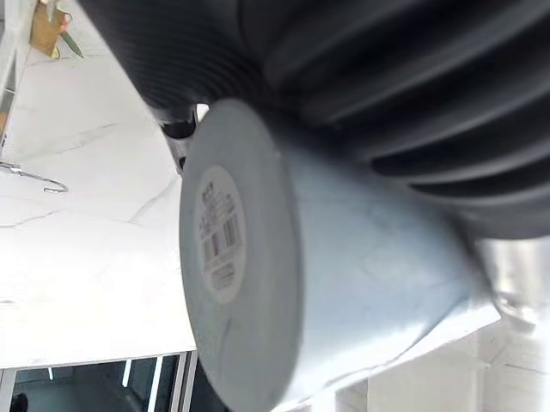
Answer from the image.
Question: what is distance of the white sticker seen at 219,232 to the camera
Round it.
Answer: 7cm

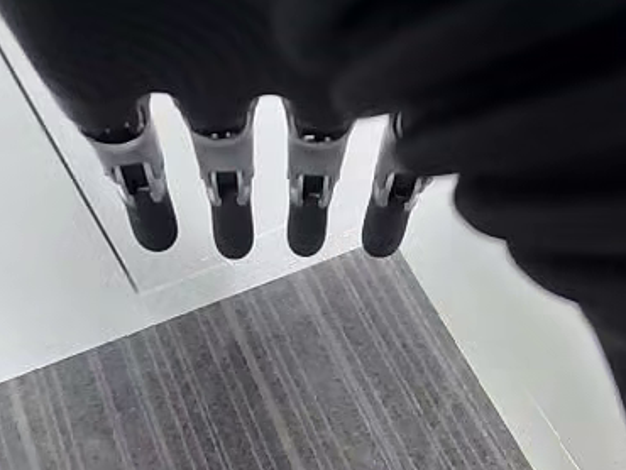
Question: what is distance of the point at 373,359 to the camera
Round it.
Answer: 71cm

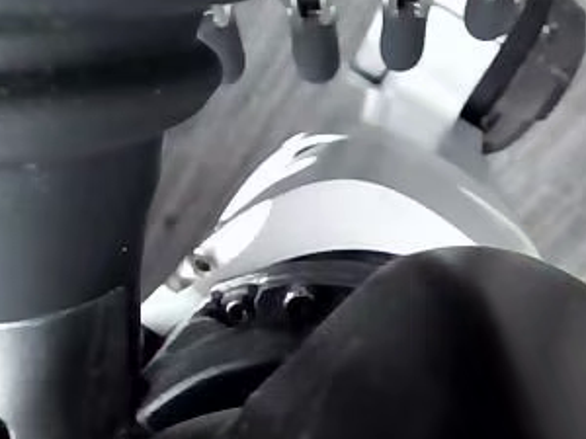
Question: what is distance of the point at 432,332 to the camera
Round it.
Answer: 8cm

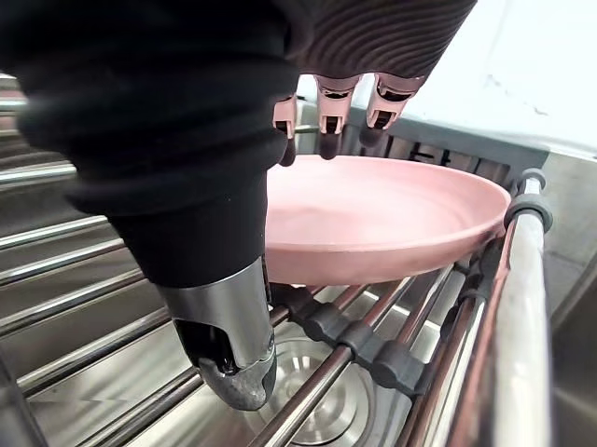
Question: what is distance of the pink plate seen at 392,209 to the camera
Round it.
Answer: 23cm

